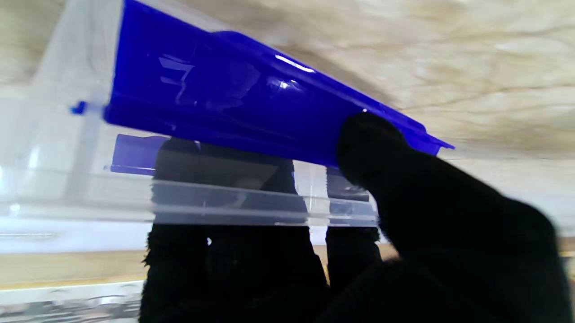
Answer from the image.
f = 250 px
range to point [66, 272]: 0.306 metres.
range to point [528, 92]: 0.139 metres.
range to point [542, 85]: 0.132 metres.
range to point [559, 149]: 0.235 metres.
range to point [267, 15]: 0.093 metres.
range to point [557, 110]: 0.159 metres.
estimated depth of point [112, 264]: 0.325 metres.
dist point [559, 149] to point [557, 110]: 0.119 metres.
